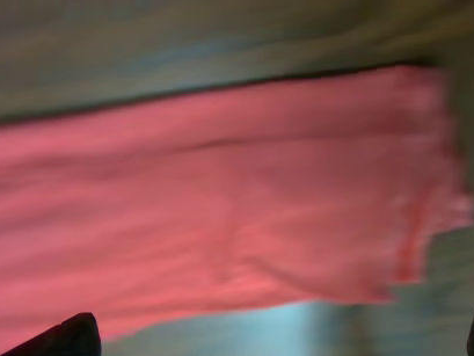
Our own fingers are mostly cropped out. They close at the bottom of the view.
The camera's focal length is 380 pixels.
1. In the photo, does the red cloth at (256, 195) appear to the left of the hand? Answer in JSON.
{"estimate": true}
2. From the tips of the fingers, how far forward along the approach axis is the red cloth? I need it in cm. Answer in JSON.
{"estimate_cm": 14.0}
